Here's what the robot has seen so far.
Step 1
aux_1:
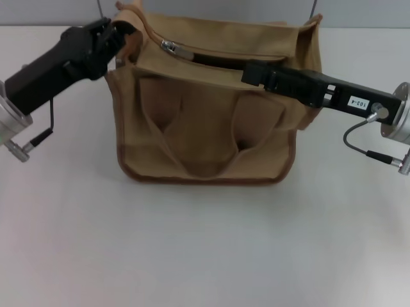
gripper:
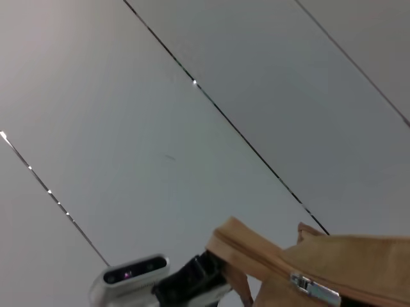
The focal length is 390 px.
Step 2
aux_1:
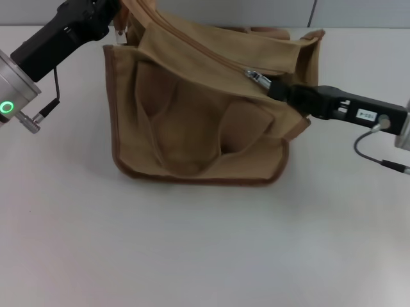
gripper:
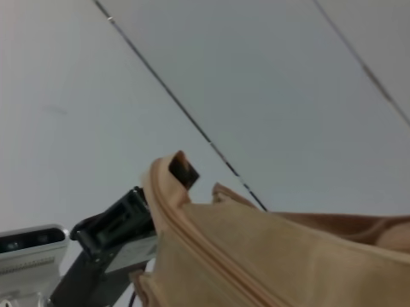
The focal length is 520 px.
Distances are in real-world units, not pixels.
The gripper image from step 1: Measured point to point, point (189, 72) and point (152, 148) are 20 cm apart.
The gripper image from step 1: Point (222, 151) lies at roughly 90 cm from the camera.
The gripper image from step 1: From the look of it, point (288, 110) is 85 cm from the camera.
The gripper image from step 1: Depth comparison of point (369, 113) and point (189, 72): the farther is point (189, 72).
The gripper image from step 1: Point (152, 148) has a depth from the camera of 87 cm.
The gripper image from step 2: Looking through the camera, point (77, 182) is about 83 cm away.
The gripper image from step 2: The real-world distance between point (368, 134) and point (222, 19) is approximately 29 cm.
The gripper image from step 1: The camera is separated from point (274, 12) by 81 cm.
